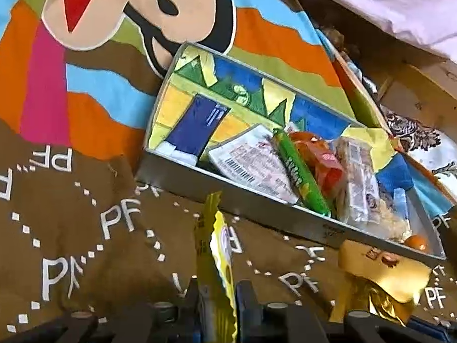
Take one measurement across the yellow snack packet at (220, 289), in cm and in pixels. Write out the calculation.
True size ≈ 1.1 cm
Edges: (199, 291), (234, 288)
Apparent size = √((234 - 199)² + (291 - 288)²) = 35 px
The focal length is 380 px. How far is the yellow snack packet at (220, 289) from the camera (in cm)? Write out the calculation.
Distance = focal length · true size / apparent size = 380 · 1.1 / 35 = 11.9 cm
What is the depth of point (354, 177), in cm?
37.3
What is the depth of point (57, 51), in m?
0.34
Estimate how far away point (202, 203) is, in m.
0.32
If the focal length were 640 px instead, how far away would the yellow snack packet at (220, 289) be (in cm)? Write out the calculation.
Distance = focal length · true size / apparent size = 640 · 1.1 / 35 = 20.1 cm
